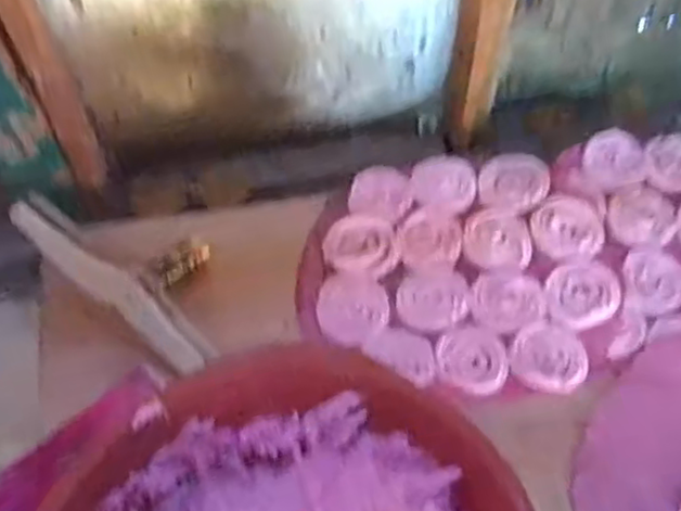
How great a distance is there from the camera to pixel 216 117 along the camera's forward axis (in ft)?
3.094

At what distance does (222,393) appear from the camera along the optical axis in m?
0.612

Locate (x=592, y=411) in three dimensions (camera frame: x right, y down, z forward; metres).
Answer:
(0.249, 0.155, 0.711)

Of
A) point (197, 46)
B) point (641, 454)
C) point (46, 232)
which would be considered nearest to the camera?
point (641, 454)

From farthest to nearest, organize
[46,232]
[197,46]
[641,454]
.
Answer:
1. [197,46]
2. [46,232]
3. [641,454]

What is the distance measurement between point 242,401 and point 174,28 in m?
0.435

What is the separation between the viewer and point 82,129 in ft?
2.856

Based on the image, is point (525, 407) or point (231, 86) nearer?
point (525, 407)

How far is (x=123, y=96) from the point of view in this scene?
88.2 cm

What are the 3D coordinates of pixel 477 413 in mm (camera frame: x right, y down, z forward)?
(134, 155, 706)

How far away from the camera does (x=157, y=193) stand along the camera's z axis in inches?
37.83

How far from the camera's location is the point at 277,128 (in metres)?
0.977

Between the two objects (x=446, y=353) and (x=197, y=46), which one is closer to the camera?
(x=446, y=353)

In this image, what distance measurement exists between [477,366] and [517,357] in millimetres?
43

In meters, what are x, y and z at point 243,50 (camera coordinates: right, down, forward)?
(-0.110, -0.234, 0.875)

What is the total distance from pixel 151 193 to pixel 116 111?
0.374ft

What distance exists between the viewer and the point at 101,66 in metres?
0.841

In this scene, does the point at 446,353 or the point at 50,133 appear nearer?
the point at 446,353

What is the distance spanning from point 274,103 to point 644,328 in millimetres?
516

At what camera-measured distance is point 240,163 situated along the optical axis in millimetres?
996

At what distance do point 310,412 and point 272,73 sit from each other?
1.486 ft

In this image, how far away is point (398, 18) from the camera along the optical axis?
0.881 metres

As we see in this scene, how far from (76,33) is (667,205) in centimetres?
67.8
